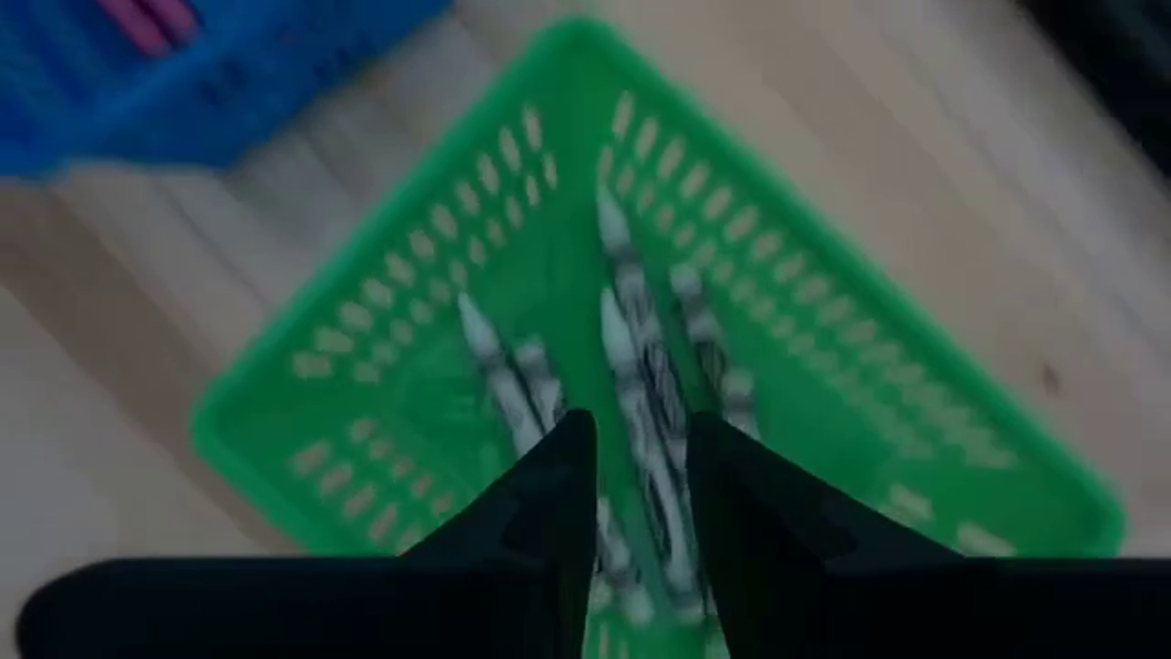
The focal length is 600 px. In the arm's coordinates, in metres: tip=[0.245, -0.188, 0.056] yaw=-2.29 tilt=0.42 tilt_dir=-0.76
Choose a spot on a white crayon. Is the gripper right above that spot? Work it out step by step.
White crayon: pixel (665, 509)
Where the gripper would land: (625, 413)
Error right in the image ≈ 0.012 m
Error up in the image ≈ -0.026 m
Image right, in the arm's axes = (cos(yaw), sin(yaw)) = (cos(-2.29), sin(-2.29)) = (-0.659, -0.752)
Image up, in the arm's axes = (-sin(yaw), cos(yaw)) = (0.752, -0.659)
Move = error right · image right + error up · image up = 0.012 · (-0.659, -0.752) + (-0.026) · (0.752, -0.659) = (-0.027, 0.008) m
New position = tip + move = (0.245, -0.188) + (-0.027, 0.008) = (0.218, -0.180) m
Distance to move = √((-0.027)² + 0.008²) = 0.028 m
Lined up (within 0.02 m)? 0.028 ≥ 0.02, so no
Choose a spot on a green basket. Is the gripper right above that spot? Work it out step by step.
Green basket: pixel (343, 412)
Where the gripper would land: (625, 413)
Error right in the image ≈ -0.070 m
Error up in the image ≈ 0.001 m
Image right, in the arm's axes = (cos(yaw), sin(yaw)) = (cos(-2.29), sin(-2.29)) = (-0.659, -0.752)
Image up, in the arm's axes = (-sin(yaw), cos(yaw)) = (0.752, -0.659)
Move = error right · image right + error up · image up = -0.070 · (-0.659, -0.752) + 0.001 · (0.752, -0.659) = (0.047, 0.052) m
New position = tip + move = (0.245, -0.188) + (0.047, 0.052) = (0.292, -0.136) m
Distance to move = √(0.047² + 0.052²) = 0.070 m
Lined up (within 0.02 m)? 0.070 ≥ 0.02, so no
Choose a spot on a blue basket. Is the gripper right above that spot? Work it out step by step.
Blue basket: pixel (86, 70)
Where the gripper would land: (625, 413)
Error right in the image ≈ -0.134 m
Error up in the image ≈ 0.085 m
Image right, in the arm's axes = (cos(yaw), sin(yaw)) = (cos(-2.29), sin(-2.29)) = (-0.659, -0.752)
Image up, in the arm's axes = (-sin(yaw), cos(yaw)) = (0.752, -0.659)
Move = error right · image right + error up · image up = -0.134 · (-0.659, -0.752) + 0.085 · (0.752, -0.659) = (0.152, 0.045) m
New position = tip + move = (0.245, -0.188) + (0.152, 0.045) = (0.397, -0.143) m
Distance to move = √(0.152² + 0.045²) = 0.159 m
Lined up (within 0.02 m)? 0.159 ≥ 0.02, so no
